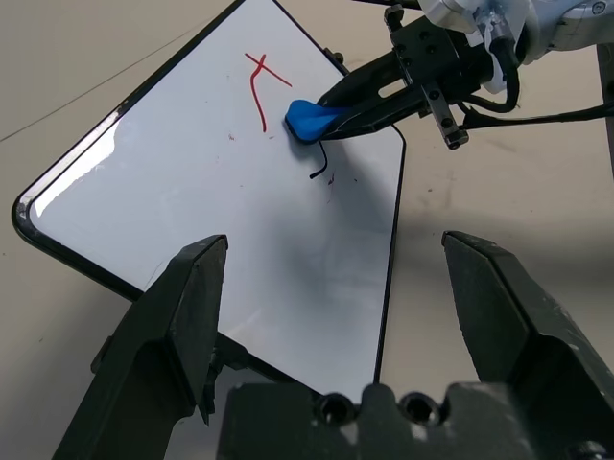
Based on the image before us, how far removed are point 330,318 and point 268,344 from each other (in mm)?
49

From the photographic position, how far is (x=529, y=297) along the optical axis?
0.081 metres

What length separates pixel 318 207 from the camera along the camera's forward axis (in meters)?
0.256

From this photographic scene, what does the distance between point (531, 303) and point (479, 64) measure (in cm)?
20.5

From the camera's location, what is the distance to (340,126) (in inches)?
10.58

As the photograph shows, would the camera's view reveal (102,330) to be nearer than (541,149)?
Yes

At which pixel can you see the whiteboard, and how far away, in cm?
(279, 241), 22.0 cm

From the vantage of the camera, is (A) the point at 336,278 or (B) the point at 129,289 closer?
(B) the point at 129,289

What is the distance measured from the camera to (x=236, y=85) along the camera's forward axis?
24.5 cm

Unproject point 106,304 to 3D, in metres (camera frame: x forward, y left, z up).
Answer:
(0.251, 0.132, -0.048)

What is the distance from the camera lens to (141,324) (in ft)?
0.262

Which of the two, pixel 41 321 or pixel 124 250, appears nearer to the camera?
pixel 124 250

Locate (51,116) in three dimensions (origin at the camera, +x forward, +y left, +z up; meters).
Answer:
(0.398, 0.269, 0.122)

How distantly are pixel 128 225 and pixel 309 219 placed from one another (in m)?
0.114

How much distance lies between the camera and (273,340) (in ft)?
0.625

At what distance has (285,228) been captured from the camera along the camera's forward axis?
22.7 cm

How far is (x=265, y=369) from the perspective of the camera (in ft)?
0.590

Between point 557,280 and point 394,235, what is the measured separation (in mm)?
123
